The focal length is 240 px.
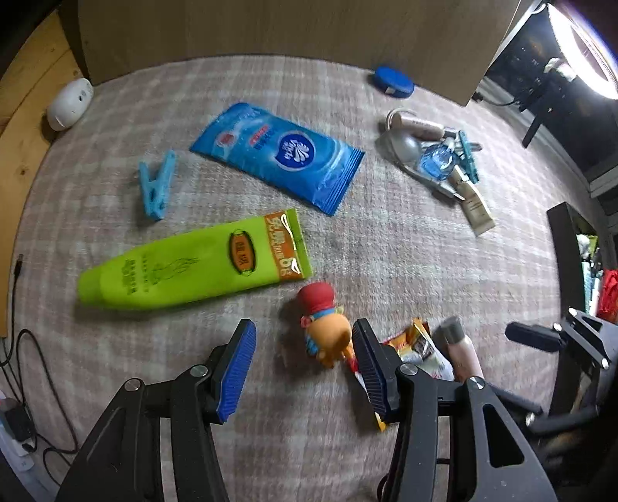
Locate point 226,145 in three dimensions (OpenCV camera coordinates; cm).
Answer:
(-5.7, -8.4, 15.1)

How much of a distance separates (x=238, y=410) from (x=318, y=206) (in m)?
0.138

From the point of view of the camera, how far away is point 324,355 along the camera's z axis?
121mm

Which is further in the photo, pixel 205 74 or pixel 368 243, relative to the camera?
pixel 205 74

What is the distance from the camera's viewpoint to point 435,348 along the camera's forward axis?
135 mm

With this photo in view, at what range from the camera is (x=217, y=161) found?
0.497ft

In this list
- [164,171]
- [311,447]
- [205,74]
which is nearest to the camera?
[311,447]

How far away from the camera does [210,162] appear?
0.493 feet

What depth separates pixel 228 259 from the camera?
5.04 inches

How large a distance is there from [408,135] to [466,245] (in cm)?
10.7

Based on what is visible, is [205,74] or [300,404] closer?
[300,404]

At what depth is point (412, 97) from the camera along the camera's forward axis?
0.206 metres

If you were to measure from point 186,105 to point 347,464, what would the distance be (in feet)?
1.034

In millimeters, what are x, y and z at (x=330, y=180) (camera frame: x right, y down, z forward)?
(17, -56, 155)

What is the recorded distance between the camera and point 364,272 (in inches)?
5.83

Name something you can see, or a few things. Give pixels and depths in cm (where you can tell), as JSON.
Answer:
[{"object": "blue wipes pack", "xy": [278, 154], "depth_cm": 15.4}, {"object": "light-blue clothes peg", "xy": [156, 186], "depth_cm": 13.4}, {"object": "green tube", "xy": [197, 267], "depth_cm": 12.3}, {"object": "black container", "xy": [565, 255]}, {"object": "red cap", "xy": [316, 295], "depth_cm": 12.8}, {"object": "checked mat", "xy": [386, 251], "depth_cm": 15.4}]

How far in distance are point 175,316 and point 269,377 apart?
6.7 cm

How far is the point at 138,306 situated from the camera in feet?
0.357
